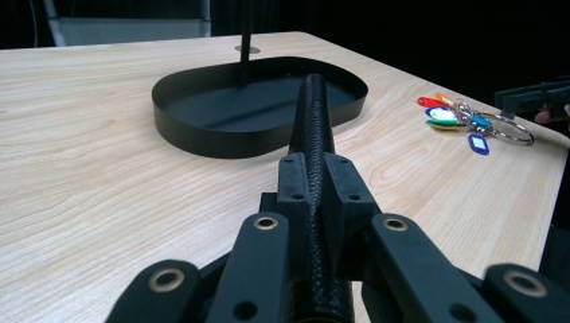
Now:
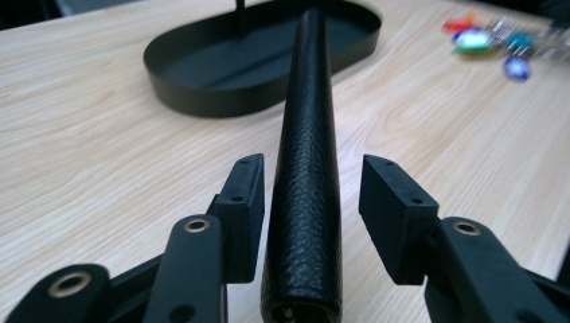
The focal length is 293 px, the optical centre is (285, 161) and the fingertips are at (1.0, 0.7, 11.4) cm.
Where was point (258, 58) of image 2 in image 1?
[256, 107]
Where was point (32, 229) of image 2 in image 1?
[16, 250]
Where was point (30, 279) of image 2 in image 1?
[7, 303]
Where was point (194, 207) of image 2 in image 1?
[191, 241]
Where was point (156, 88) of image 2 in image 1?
[159, 122]
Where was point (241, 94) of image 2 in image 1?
[240, 138]
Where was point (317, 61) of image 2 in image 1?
[323, 117]
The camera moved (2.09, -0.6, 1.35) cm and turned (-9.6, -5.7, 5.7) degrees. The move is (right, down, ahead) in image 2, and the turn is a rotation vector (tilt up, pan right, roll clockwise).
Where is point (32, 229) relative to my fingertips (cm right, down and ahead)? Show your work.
Match in image 1: (16, 250)
Lens distortion: small
With the camera's turn undone = (16, 250) rotated by (9.6, 5.7, -5.7) degrees = (81, 215)
Disparity in x = 81 - 32 = 49 px
Pixels from centre = 81 - 285 = -204 px
Depth = (focal length · move right - pixels from centre · move ahead) / disparity = (293 · 2.09 - (-204) · 1.35) / 49 = (612.37 - (-275.4)) / 49 = 887.77 / 49 = 18.1 cm
Right of the camera ≈ -15.8 cm
Down from the camera ≈ 4.2 cm
Offset = (right, down, depth) - fingertips = (-15.8, 4.2, 18.1) - (1.0, 0.7, 11.4) = (-16.8, 3.5, 6.7) cm
Between the fingers? no
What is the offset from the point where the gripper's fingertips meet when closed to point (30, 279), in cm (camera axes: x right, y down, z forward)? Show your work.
Match in image 1: (7, 303)
Lens distortion: small
With the camera's turn undone = (7, 303) rotated by (9.6, 5.7, -5.7) degrees = (84, 259)
Disparity in x = 84 - 30 = 54 px
Pixels from centre = 84 - 285 = -201 px
Depth = (focal length · move right - pixels from centre · move ahead) / disparity = (293 · 2.09 - (-201) · 1.35) / 54 = (612.37 - (-271.35)) / 54 = 883.72 / 54 = 16.4 cm
Right of the camera = (x - centre x) · depth / focal length = (30 - 285) · 16.4 / 293 = -14.3 cm
Down from the camera = (y - centre y) · depth / focal length = (279 - 161) · 16.4 / 293 = 6.6 cm
Offset = (right, down, depth) - fingertips = (-14.3, 6.6, 16.4) - (1.0, 0.7, 11.4) = (-15.3, 5.9, 5.0) cm
Between the fingers? no
